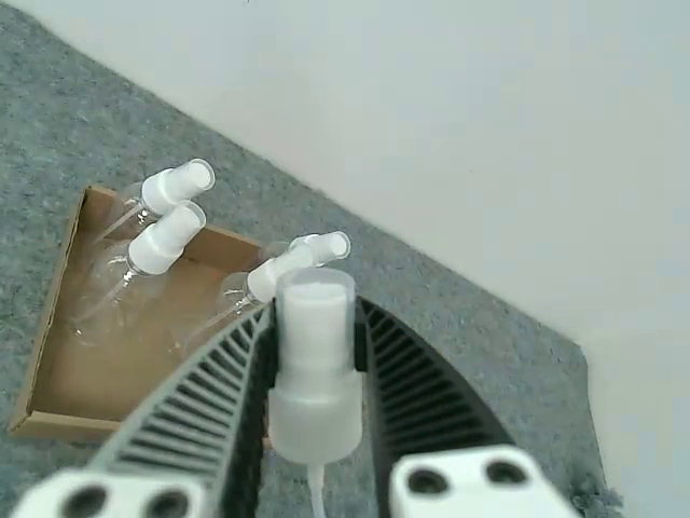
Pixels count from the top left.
- Compare the depth of the point at 252,203 and the point at 557,303. Which is farther?
- the point at 557,303
- how about the point at 439,157, is it farther than 0.26 meters from the camera
(yes/no)
- yes
- How far into the scene is the point at 364,255, counting from the camera (metres)? Roughly is fine.
- 0.57 meters
- Camera distance of the point at 605,381 (metres)? Roughly is fine.
- 0.77 meters
- Give the depth of the point at 67,394 relative to the camera. Answer in metres. Roughly is fine.
- 0.31 meters
- Can you tell how far the point at 658,183 is from the camera (metres)? Roughly is fine.
- 0.48 meters
